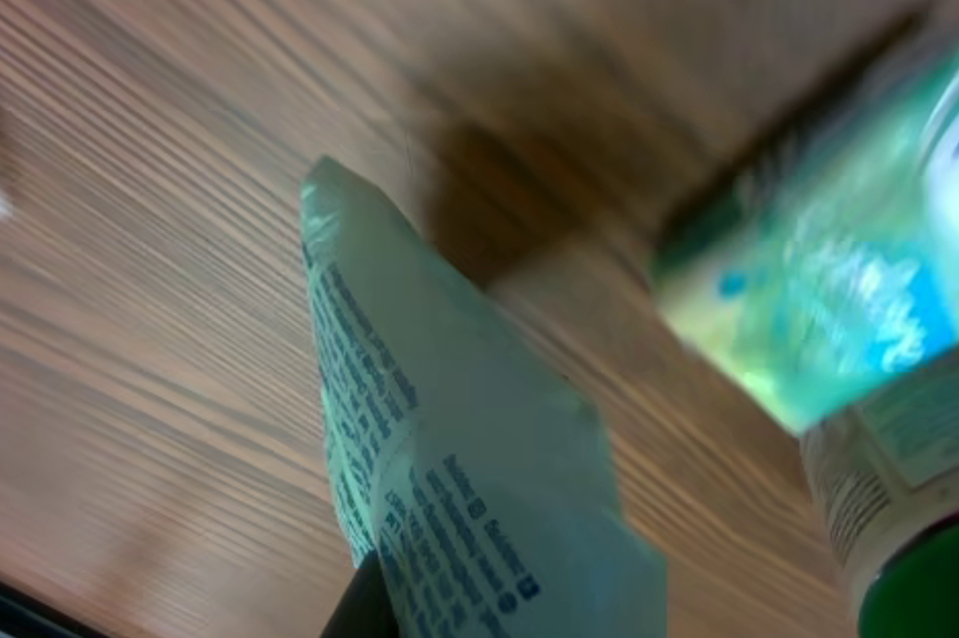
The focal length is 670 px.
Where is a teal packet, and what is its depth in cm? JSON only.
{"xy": [923, 215], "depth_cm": 11.7}
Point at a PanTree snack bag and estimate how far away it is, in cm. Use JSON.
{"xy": [467, 452], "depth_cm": 7.7}
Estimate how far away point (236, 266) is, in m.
0.186
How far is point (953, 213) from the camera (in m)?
0.116
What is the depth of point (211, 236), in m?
0.181
